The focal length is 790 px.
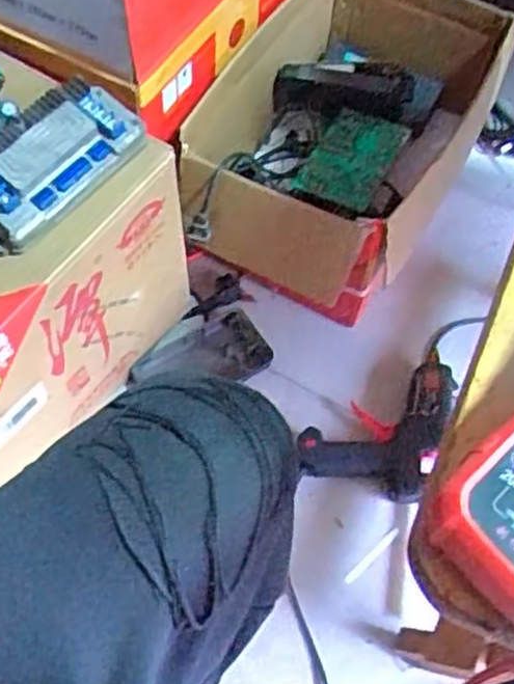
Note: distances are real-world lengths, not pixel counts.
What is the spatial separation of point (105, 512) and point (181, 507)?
3.8 centimetres

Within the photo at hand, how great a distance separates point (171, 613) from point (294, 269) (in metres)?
0.532

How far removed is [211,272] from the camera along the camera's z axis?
0.977 meters

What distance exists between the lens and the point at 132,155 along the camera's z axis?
2.258ft

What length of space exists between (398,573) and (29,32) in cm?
67.2

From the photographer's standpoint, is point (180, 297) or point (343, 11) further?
point (343, 11)

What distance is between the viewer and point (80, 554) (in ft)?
1.237

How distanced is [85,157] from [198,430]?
1.194 feet

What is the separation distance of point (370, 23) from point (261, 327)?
1.379 feet

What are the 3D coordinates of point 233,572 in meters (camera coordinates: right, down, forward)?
(-0.012, 0.114, 0.392)

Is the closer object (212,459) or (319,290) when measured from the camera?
(212,459)

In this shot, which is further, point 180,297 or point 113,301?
point 180,297

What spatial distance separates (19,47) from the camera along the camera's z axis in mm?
791

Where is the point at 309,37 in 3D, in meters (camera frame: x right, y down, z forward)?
(0.069, -0.398, 1.034)

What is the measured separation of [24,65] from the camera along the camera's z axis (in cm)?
75.8

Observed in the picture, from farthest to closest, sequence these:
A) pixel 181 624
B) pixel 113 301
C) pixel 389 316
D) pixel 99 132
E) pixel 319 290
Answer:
1. pixel 389 316
2. pixel 319 290
3. pixel 113 301
4. pixel 99 132
5. pixel 181 624

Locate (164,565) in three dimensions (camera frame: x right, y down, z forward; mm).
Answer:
(-44, 107, 376)

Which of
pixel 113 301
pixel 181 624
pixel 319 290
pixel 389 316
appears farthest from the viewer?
pixel 389 316

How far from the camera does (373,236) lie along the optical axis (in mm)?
797

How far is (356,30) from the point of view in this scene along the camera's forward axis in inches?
41.06

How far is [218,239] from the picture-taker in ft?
2.837

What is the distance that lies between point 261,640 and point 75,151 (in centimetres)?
50.0

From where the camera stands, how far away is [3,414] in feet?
2.335
